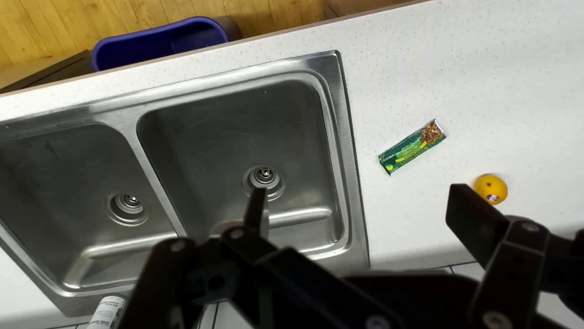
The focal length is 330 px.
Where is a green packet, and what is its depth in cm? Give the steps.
Location: (429, 136)
Opposite edges: (382, 166), (440, 128)
Apparent size = √((440 − 382)² + (166 − 128)²) = 69 px
Real size ≈ 13.0 cm
Depth = focal length × real size ÷ apparent size = 330 × 13.0 ÷ 69 = 62.2 cm
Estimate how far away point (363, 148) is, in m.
0.659
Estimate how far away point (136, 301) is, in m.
0.083
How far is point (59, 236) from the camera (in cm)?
87.9
